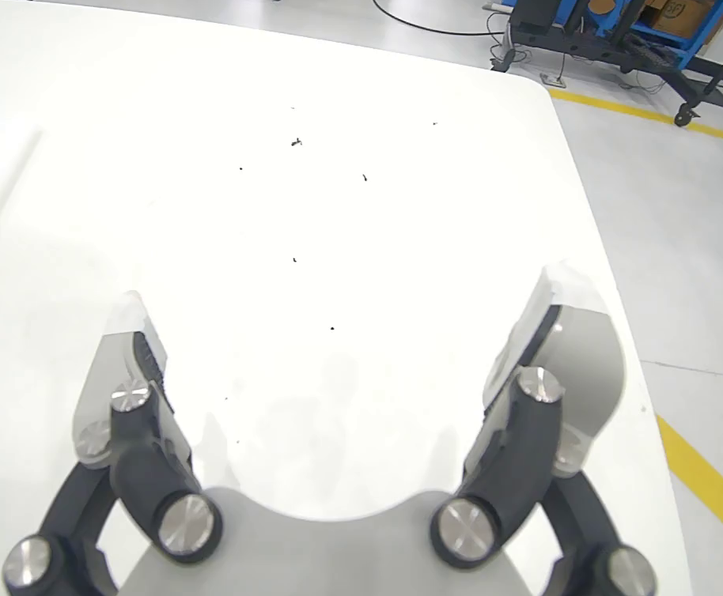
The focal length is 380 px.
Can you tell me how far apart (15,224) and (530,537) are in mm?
364

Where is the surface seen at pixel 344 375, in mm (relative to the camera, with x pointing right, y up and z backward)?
(-9, -44, -221)

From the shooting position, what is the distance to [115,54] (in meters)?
0.347

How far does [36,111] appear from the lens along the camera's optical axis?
0.284m

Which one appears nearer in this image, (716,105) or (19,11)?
(19,11)

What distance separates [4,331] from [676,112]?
2.663 m

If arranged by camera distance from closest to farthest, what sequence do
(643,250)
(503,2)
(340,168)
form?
(340,168)
(643,250)
(503,2)

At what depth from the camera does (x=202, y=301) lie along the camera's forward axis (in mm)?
226

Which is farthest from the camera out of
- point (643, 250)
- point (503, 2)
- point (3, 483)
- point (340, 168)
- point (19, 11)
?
point (503, 2)

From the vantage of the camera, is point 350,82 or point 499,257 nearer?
point 499,257

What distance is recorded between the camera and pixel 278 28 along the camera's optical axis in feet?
5.735

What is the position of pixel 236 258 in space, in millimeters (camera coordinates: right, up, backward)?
(-82, 27, -245)

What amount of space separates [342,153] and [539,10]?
6.837ft

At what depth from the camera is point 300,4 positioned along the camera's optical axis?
194.1 centimetres

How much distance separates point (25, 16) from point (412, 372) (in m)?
0.604

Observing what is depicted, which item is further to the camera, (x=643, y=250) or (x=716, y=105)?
(x=716, y=105)

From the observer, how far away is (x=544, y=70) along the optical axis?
6.276ft

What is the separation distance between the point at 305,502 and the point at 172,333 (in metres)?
0.117

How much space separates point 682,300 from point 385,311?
133.0 centimetres

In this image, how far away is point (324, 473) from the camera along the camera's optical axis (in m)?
0.194

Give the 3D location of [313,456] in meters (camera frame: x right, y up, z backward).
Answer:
(-0.023, -0.081, -0.197)

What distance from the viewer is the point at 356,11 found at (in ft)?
6.512

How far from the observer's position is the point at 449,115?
375mm
